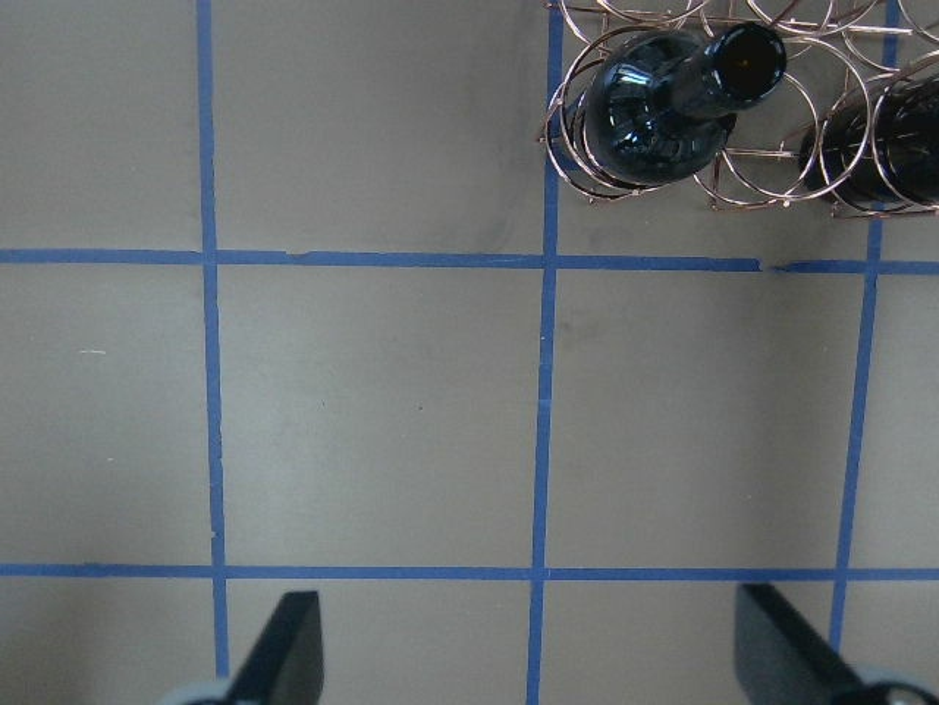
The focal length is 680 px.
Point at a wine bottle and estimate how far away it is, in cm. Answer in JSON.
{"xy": [663, 99], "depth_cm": 28.7}
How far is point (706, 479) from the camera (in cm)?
51.6
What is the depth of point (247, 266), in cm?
48.7
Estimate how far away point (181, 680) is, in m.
0.530
